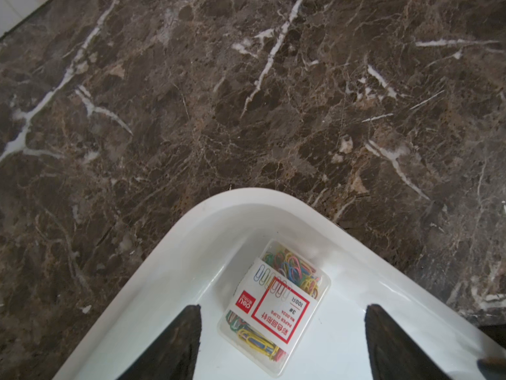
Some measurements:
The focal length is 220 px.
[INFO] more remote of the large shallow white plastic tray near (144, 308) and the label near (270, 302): the label
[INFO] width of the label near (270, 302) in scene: 5.0 centimeters
